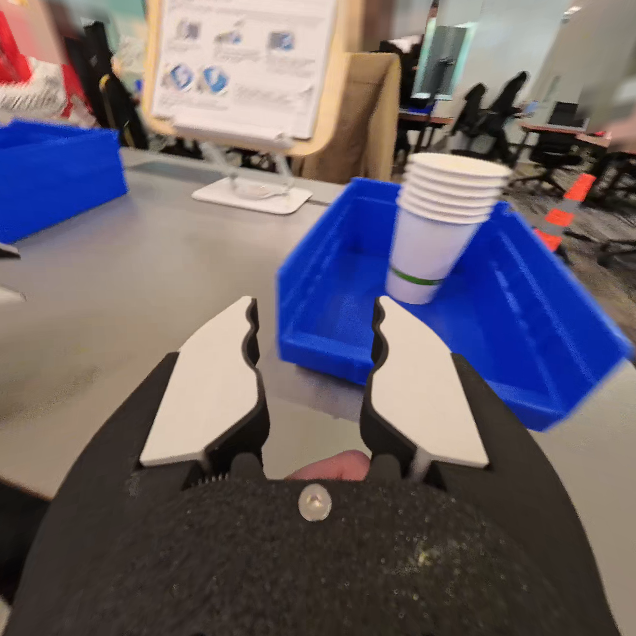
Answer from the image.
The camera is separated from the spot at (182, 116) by 0.445 meters.
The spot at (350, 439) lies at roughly 0.203 meters from the camera.
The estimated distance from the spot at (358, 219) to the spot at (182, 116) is 0.344 meters.
